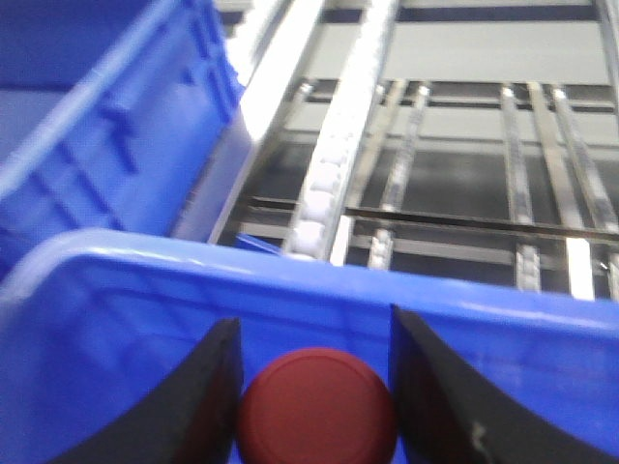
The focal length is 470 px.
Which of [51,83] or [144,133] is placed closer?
[144,133]

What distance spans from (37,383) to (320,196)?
27.0cm

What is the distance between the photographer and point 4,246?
253 millimetres

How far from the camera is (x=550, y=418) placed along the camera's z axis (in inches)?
7.98

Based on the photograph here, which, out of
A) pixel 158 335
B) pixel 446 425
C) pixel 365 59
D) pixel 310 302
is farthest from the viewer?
pixel 365 59

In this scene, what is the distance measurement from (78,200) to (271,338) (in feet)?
0.560

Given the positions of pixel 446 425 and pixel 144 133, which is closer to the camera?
pixel 446 425

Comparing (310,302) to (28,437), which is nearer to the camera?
(310,302)

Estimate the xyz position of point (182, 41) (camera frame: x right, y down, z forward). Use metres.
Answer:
(-0.105, -0.146, 0.384)

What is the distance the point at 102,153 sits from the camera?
0.313 metres

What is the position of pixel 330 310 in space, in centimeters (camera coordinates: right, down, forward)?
(0.7, 3.4, 18.2)

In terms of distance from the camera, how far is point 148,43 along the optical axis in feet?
1.122

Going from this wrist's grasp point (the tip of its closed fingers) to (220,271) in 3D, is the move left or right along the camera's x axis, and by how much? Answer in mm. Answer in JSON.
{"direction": "left", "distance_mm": 38}

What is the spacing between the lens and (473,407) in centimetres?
7.4

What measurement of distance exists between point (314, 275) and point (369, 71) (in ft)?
1.364

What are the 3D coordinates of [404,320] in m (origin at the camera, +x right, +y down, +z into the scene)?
(0.021, 0.022, 0.108)

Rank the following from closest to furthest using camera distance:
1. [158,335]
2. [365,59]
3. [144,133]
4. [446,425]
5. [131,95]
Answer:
[446,425]
[158,335]
[131,95]
[144,133]
[365,59]

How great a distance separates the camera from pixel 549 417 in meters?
0.202

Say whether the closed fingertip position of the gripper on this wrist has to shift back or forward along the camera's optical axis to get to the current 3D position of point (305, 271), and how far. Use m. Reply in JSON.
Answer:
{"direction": "forward", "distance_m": 0.067}

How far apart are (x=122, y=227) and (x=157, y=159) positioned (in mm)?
62

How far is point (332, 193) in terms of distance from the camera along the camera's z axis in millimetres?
431

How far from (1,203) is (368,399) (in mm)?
228

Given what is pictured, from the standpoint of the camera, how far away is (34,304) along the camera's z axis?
20.0 centimetres

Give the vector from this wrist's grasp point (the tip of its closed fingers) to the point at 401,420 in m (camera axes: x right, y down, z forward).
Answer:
(0.019, 0.012, -0.013)

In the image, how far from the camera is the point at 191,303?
209 millimetres

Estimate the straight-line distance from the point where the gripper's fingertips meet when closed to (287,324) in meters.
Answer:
0.082

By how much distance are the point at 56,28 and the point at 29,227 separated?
13.42 inches
